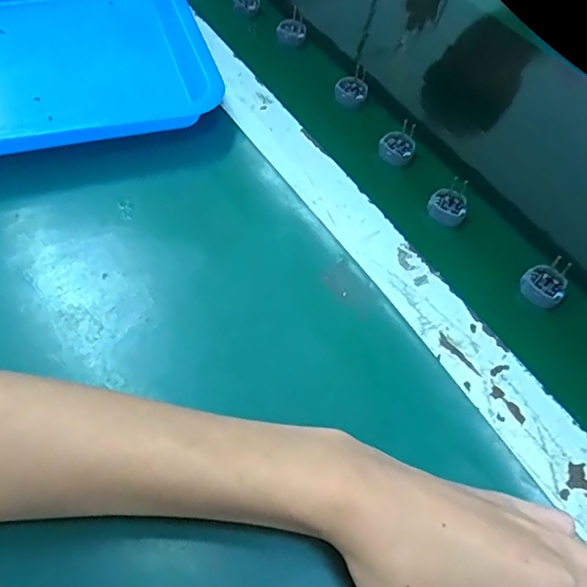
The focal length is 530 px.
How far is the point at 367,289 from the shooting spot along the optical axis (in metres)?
0.341

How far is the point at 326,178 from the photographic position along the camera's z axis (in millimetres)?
407

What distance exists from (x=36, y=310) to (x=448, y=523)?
0.843 feet

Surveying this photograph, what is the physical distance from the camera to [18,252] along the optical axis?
351 millimetres

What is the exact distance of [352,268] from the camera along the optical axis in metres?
0.350

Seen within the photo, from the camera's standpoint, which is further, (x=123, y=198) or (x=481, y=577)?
(x=123, y=198)

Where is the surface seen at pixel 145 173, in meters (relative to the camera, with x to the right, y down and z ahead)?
(-0.113, -0.092, 0.403)

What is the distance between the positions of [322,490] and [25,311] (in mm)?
214

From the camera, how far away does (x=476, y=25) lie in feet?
3.635

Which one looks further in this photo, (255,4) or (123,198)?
(255,4)

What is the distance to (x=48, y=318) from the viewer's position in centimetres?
31.8

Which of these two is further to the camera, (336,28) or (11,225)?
(336,28)

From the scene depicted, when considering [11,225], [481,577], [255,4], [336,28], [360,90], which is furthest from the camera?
[336,28]

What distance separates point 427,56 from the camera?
1.206m

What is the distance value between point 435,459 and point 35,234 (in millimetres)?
295

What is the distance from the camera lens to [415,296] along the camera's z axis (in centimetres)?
34.9

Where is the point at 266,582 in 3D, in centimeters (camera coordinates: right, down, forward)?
(-1.3, 13.3, 24.4)

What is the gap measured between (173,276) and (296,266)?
81 millimetres

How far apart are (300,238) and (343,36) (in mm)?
1278

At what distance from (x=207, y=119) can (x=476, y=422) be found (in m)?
0.309

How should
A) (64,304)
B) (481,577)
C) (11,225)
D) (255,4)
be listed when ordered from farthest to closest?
(255,4) → (11,225) → (64,304) → (481,577)

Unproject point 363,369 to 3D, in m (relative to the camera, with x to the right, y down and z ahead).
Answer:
(0.041, 0.045, 0.311)

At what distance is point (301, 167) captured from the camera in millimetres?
412
